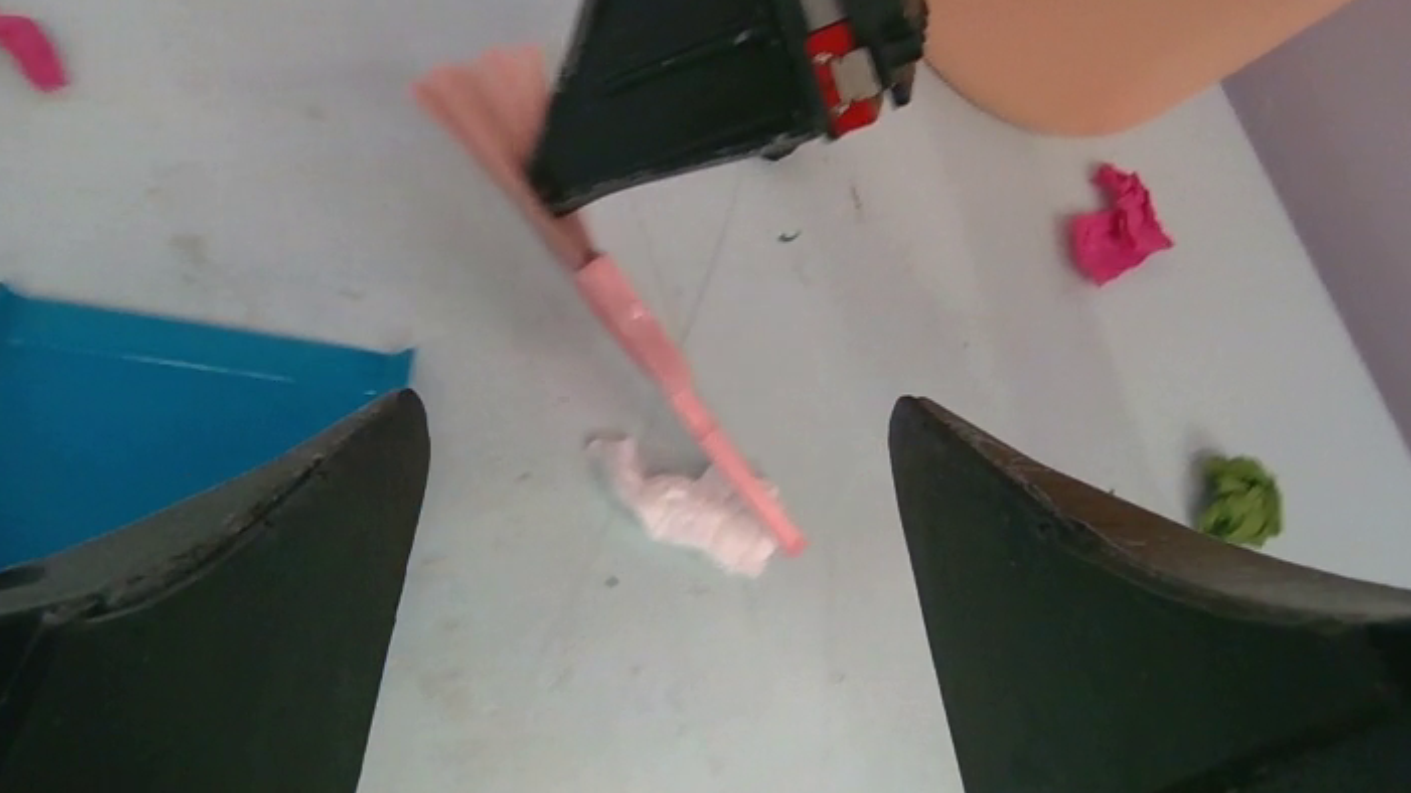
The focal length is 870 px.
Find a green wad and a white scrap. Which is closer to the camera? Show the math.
Green wad: at (1238, 498), depth ≈ 40.4 cm
White scrap: at (691, 512), depth ≈ 31.1 cm
Comparison: 31.1 < 40.4
Answer: white scrap
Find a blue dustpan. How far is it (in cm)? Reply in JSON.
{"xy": [107, 417], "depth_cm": 26.7}
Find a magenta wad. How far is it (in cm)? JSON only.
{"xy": [1118, 224], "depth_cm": 46.1}
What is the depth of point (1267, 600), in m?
0.065
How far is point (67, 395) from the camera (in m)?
0.266
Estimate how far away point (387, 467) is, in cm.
13.1
